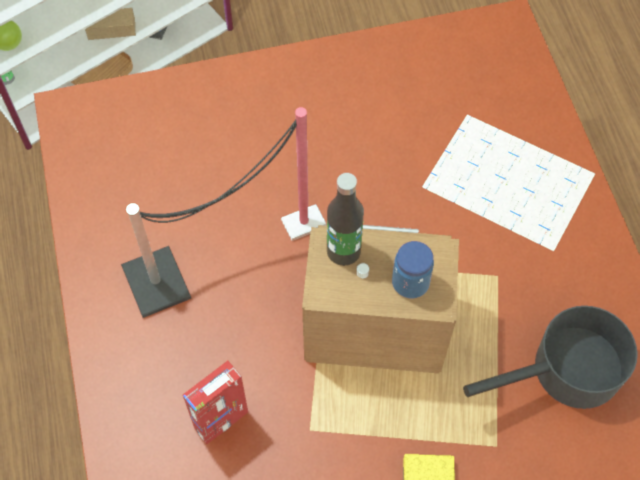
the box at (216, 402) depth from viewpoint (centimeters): 174
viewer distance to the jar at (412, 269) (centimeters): 165
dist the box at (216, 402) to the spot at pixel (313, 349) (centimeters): 23
